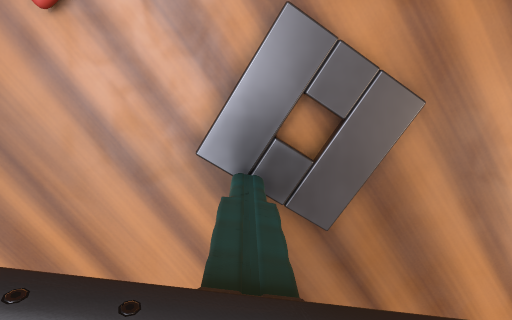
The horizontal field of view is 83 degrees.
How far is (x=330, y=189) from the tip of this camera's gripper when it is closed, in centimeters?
6.1

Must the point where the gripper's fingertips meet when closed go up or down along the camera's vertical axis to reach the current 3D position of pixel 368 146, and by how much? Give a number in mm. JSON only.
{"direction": "up", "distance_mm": 31}

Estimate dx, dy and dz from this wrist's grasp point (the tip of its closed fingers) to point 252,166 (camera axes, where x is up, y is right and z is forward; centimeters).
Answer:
(1.7, 0.5, -0.2)

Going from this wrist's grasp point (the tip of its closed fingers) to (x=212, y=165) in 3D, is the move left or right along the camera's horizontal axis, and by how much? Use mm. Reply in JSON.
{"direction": "left", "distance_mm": 24}

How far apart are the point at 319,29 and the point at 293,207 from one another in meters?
0.12

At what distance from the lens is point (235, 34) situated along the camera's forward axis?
0.619 feet

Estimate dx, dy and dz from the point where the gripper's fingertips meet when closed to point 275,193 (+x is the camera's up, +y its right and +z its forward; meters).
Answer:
(-0.003, 0.021, 0.004)

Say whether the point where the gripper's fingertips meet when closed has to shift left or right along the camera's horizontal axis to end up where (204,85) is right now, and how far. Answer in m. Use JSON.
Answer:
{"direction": "left", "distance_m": 0.027}

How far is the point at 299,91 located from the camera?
7.55 inches

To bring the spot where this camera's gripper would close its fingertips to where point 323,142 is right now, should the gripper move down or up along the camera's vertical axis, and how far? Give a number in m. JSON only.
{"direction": "up", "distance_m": 0.034}

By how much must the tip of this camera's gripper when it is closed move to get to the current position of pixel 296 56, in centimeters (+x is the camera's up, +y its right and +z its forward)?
(8.7, 3.3, -2.1)

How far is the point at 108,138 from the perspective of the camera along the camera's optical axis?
204mm

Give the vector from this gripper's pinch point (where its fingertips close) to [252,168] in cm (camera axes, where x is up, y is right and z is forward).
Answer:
(1.5, 0.5, -0.2)

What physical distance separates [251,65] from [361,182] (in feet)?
0.37

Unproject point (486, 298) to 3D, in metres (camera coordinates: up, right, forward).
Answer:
(-0.119, 0.199, 0.252)

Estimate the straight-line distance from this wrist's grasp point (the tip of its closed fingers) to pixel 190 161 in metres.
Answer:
0.04

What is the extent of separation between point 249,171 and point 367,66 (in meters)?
0.10

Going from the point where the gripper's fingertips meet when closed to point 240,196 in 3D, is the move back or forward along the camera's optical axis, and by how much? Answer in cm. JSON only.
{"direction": "back", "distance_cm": 4.5}

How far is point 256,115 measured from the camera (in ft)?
0.64

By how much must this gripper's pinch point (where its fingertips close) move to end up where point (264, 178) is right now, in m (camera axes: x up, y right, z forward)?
(0.008, 0.013, 0.000)
